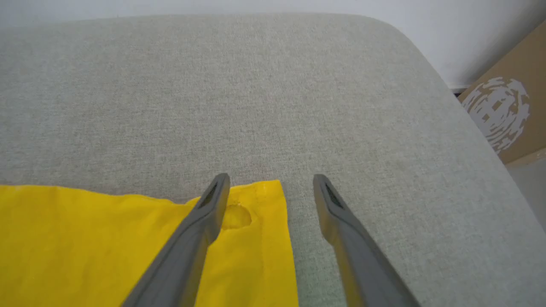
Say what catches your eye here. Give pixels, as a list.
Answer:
- cardboard box [507,115]

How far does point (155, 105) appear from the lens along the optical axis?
16.5 cm

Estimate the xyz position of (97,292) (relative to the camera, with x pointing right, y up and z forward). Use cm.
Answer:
(-8.8, -7.1, 10.2)

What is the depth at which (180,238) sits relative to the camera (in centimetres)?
6.9

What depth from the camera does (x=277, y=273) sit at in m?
0.114

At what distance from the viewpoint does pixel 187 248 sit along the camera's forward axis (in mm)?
66

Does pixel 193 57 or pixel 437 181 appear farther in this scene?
pixel 193 57

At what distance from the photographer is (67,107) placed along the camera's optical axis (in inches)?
6.20

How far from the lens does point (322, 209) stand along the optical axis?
0.086 meters

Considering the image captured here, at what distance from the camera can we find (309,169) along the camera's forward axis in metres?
0.150

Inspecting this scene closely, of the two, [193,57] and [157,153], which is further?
[193,57]

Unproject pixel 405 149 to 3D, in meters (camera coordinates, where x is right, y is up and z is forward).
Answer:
(0.111, 0.003, 0.172)

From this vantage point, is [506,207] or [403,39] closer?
[506,207]

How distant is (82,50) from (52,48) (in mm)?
34

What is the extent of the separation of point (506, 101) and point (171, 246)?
2.580 ft

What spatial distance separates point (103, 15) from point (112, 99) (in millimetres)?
321

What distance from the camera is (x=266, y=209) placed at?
0.416ft

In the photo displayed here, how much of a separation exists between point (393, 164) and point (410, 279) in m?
0.079
